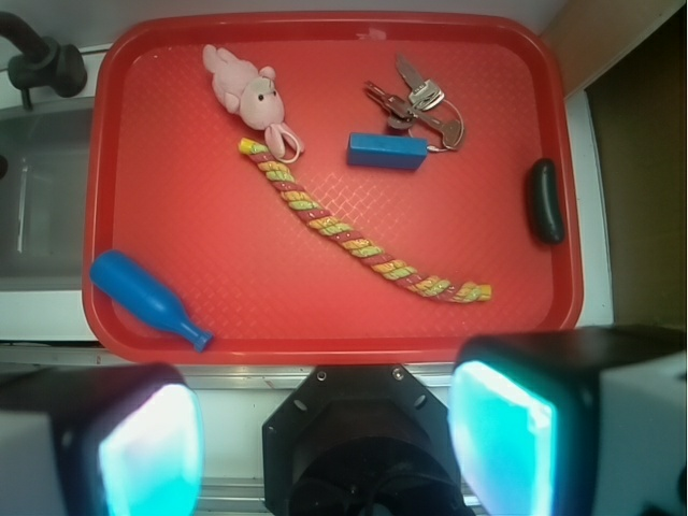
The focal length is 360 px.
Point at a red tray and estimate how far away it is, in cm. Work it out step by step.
Position in the image: (333, 342)
Opposite edges: (88, 189), (573, 189)
Size in the image = 573 - 88 = 485 px
Actual size ~ 41.6 cm
Distance from the camera = focal length * actual size / size in the image = 360 * 41.6 / 485 = 30.9 cm
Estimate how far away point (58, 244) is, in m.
0.305
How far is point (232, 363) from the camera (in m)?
0.286
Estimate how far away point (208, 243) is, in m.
0.299
